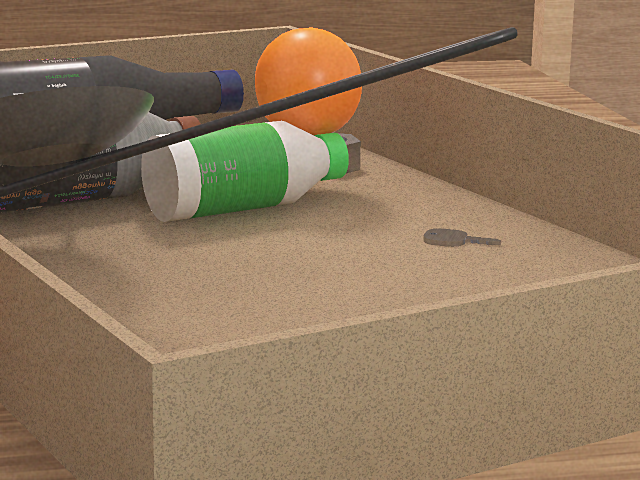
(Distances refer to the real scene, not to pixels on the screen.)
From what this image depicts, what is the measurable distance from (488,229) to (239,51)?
0.330m

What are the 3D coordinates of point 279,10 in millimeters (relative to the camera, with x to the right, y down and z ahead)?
(-38, -212, 1451)

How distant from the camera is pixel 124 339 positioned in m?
0.567

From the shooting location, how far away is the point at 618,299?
0.653 metres

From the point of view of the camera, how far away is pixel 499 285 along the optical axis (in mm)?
857

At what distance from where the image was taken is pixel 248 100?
1.223 meters

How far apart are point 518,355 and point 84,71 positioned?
1.598 ft

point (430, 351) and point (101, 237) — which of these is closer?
point (430, 351)

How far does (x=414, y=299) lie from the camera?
32.76 inches

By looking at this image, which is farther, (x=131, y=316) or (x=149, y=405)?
(x=131, y=316)

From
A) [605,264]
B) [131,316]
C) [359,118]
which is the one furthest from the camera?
[359,118]

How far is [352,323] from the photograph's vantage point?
58.7cm

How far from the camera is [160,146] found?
32.51 inches

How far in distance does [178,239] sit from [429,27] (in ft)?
2.047

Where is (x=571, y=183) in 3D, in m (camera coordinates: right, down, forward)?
(0.153, -0.034, 0.951)

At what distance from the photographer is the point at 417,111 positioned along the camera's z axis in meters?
1.083

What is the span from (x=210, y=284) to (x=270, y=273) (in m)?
0.038
